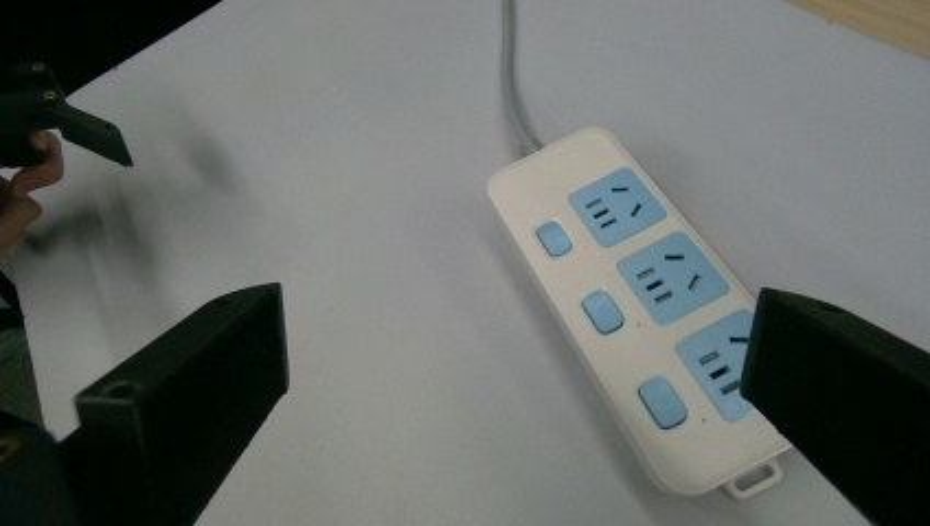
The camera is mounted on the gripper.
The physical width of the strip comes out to 71 millimetres.
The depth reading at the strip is 201 millimetres.
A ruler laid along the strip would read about 176 millimetres.
